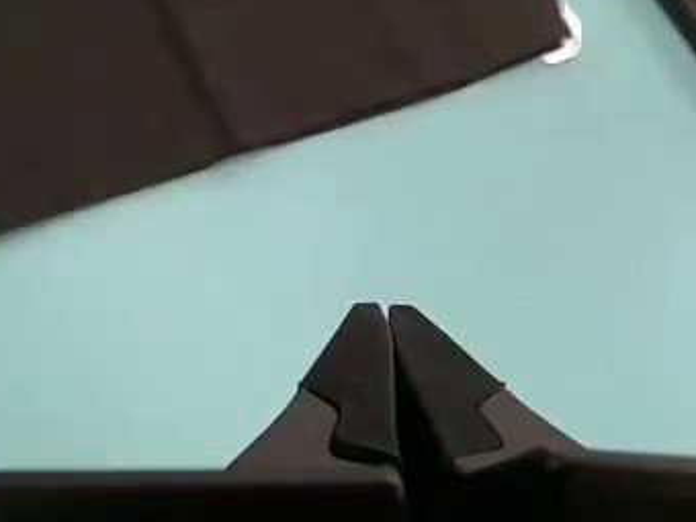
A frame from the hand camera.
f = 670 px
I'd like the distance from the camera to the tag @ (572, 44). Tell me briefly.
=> The depth at the tag @ (572, 44) is 392 mm.
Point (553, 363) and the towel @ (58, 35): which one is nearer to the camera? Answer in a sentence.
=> Point (553, 363) and the towel @ (58, 35) differ in depth, and the closer of them is the towel @ (58, 35).
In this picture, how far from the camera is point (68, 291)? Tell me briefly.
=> Looking through the camera, point (68, 291) is about 242 mm away.
